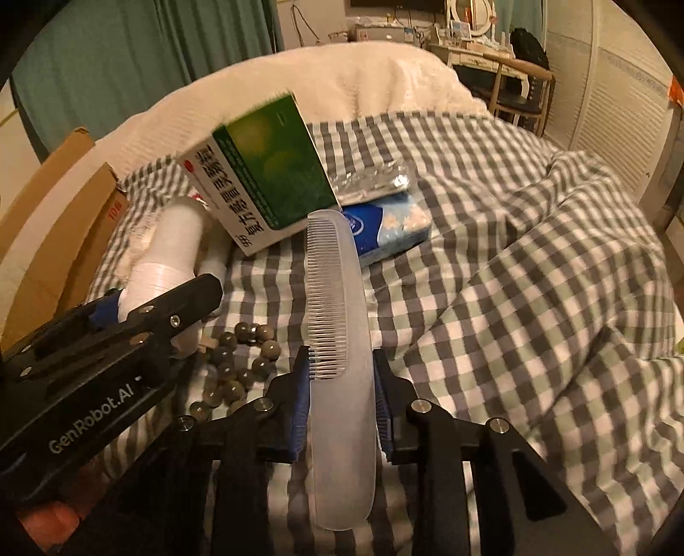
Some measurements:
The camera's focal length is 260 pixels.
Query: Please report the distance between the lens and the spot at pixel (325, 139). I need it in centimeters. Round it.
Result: 25 cm
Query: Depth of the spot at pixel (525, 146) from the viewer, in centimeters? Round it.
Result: 21 cm
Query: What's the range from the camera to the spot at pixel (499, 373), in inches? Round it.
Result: 4 in
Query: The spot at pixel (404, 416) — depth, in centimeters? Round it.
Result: 8 cm
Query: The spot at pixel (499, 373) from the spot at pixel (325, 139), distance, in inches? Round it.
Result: 10 in
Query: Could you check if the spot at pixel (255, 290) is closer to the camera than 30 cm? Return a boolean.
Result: true
